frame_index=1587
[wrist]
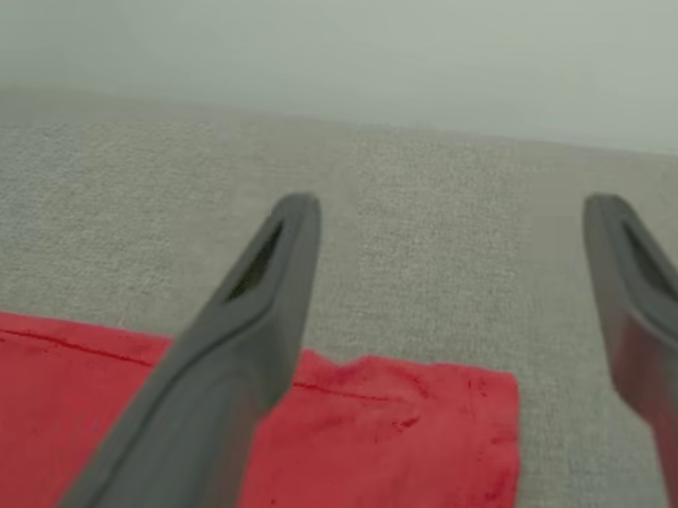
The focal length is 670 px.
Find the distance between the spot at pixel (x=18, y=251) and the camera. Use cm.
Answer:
approximately 30.6 cm
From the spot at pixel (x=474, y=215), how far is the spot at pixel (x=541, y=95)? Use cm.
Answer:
approximately 27.2 cm
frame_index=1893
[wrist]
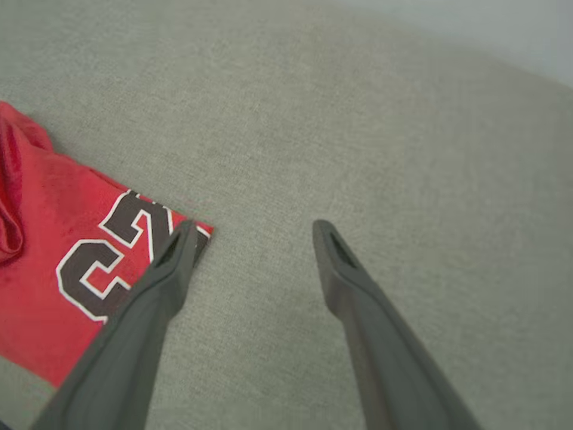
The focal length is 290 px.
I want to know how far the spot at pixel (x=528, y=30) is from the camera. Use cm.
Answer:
approximately 43.0 cm
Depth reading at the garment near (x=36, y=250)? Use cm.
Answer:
approximately 18.9 cm
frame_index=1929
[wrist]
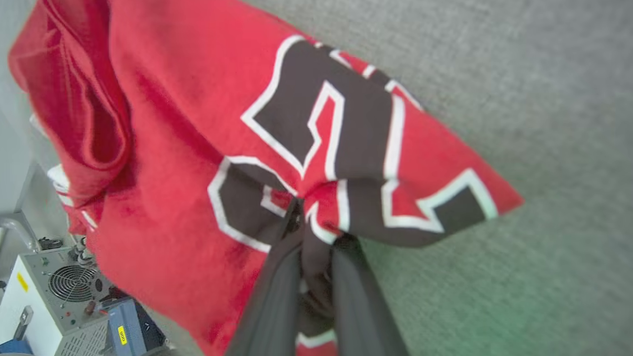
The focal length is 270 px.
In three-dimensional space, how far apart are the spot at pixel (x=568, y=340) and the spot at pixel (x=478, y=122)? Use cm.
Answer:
approximately 7.8 cm
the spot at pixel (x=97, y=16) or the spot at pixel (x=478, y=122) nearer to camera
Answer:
the spot at pixel (x=478, y=122)
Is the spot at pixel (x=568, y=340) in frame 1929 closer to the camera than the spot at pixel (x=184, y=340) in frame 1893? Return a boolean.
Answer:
true
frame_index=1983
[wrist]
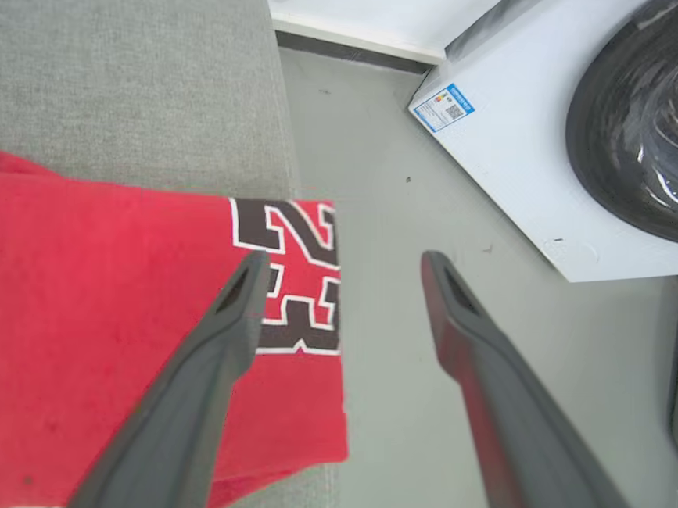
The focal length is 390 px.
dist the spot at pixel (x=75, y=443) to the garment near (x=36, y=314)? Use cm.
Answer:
approximately 5.4 cm
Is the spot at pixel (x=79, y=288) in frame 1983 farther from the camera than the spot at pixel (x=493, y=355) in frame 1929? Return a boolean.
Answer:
true
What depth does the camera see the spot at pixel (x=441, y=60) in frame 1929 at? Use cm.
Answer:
approximately 10.1 cm
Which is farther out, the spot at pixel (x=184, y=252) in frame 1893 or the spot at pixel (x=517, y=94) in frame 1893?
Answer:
the spot at pixel (x=517, y=94) in frame 1893
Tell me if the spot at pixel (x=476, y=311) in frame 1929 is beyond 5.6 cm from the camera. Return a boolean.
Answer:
true
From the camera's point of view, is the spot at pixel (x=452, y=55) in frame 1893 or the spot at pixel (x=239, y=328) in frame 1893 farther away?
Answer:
the spot at pixel (x=452, y=55) in frame 1893
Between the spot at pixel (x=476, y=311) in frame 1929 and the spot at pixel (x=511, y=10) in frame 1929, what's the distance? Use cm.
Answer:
approximately 10.6 cm
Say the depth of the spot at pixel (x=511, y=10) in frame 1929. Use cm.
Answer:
approximately 9.3 cm
